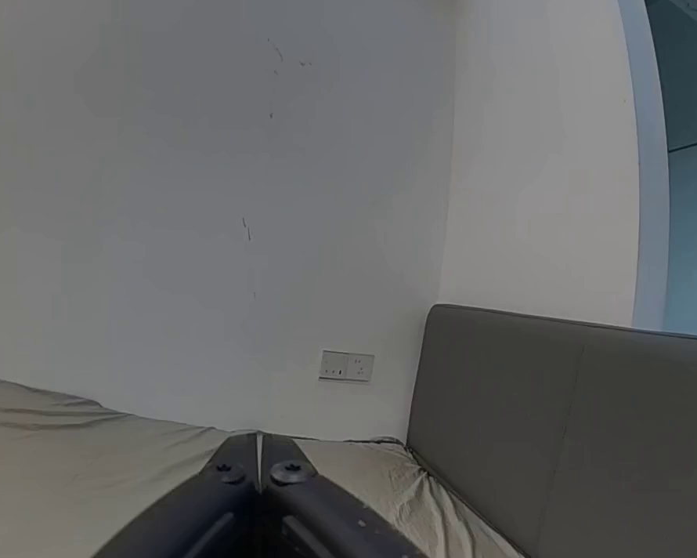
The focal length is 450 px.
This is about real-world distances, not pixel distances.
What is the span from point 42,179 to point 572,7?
1664 millimetres

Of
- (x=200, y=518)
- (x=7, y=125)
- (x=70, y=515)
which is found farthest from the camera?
(x=7, y=125)

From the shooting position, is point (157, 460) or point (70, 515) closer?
point (70, 515)

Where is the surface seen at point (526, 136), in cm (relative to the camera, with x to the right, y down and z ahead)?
(50.4, -37.8, 114.0)

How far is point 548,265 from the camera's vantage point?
102.3 cm

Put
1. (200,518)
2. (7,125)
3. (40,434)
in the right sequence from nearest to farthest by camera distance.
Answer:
(200,518) < (40,434) < (7,125)

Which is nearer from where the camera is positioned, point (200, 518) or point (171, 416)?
point (200, 518)

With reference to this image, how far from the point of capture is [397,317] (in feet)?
4.966

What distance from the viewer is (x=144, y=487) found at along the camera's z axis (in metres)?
0.850

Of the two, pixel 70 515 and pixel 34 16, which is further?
pixel 34 16

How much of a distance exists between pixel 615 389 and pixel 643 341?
94mm

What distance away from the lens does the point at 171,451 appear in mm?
1075

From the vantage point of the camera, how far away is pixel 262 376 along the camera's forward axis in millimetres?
1399

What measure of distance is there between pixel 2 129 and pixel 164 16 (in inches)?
27.79

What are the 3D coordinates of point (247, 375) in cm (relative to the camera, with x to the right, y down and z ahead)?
(-31.9, 31.2, 138.5)

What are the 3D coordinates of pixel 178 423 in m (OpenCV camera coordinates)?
(-0.522, 0.467, 1.290)

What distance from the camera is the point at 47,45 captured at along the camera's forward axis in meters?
1.170

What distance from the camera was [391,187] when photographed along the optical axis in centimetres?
150.5

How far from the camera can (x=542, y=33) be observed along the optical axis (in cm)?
105.8

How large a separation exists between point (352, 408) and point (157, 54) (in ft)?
4.540

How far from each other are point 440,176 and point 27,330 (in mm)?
1519

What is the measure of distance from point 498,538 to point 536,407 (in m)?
0.315

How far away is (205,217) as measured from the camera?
134.3cm
